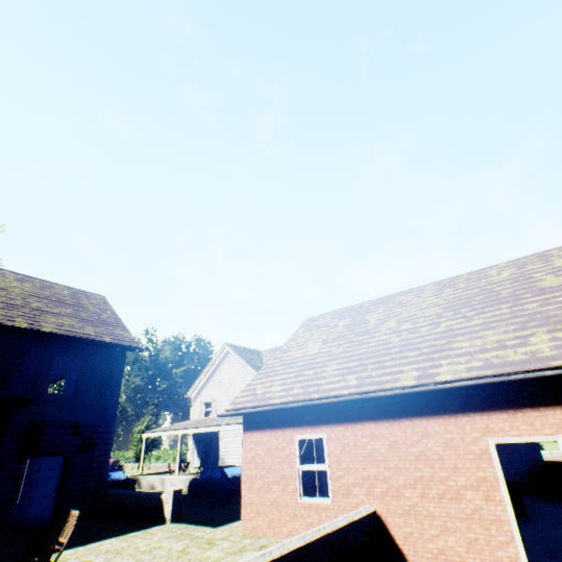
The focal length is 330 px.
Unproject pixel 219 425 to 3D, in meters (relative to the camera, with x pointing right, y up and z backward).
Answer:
(-4.44, -10.69, -25.04)

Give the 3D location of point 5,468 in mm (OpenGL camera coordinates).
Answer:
(-9882, -6776, -12623)

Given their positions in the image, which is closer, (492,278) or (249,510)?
(249,510)

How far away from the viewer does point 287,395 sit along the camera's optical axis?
10151 mm

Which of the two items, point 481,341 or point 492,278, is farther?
point 492,278

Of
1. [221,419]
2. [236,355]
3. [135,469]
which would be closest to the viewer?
[221,419]

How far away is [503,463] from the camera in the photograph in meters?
14.1

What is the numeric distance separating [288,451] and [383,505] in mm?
2892

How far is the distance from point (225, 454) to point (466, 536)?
66.4 ft

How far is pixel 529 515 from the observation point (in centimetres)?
983

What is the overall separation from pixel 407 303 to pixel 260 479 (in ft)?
25.7

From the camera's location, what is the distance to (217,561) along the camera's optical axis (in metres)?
7.57

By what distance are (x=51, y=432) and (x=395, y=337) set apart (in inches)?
551

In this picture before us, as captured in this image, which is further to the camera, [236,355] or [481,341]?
[236,355]

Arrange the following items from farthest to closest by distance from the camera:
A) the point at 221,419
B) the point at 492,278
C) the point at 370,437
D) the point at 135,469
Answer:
the point at 135,469 → the point at 221,419 → the point at 492,278 → the point at 370,437

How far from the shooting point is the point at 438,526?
271 inches

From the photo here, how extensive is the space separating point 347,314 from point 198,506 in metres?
12.4

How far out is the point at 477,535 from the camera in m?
6.45

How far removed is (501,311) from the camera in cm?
898

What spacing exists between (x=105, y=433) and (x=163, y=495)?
5.05m

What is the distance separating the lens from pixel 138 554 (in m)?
8.52

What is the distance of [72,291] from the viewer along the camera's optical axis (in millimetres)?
20498

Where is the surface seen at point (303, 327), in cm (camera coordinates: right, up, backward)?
(113, -222, -1575)
